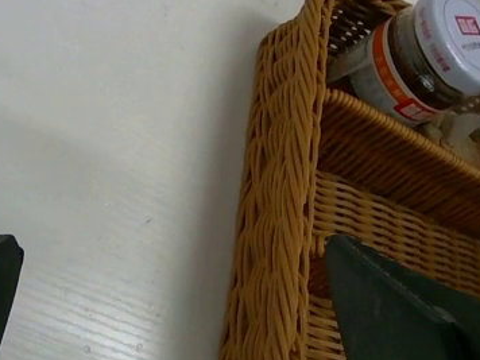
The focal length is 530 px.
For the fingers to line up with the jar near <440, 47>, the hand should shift 130 millimeters right.
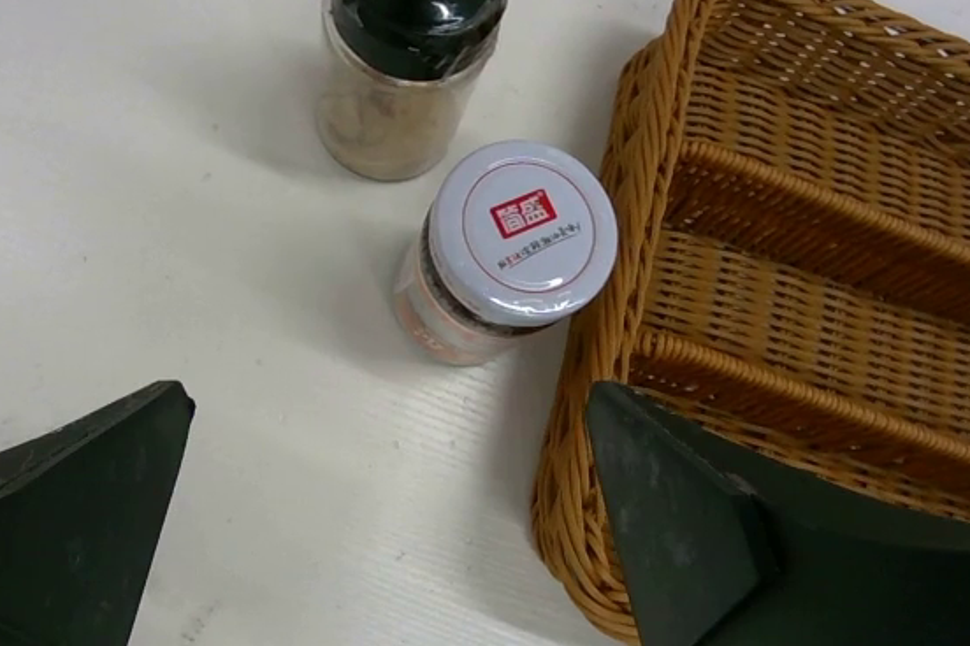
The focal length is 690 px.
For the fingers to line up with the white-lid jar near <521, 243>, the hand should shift 41 millimeters right.
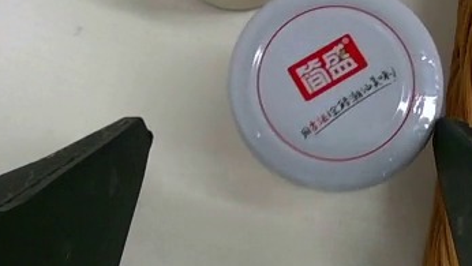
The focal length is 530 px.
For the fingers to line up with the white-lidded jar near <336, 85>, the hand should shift 14 millimeters right.
